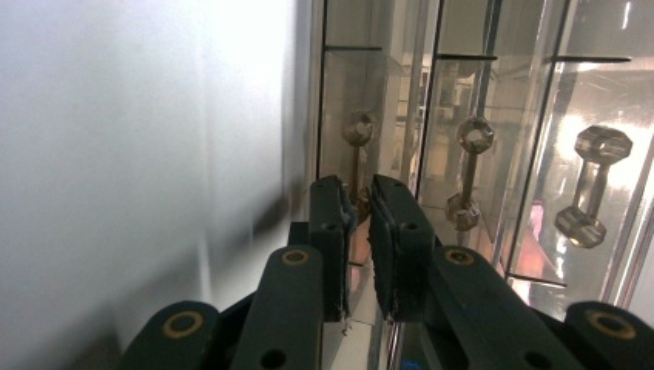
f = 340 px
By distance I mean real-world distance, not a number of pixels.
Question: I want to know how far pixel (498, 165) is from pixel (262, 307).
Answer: 9 centimeters

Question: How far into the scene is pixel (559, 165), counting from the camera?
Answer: 10 centimeters

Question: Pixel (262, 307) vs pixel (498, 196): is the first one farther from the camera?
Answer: no

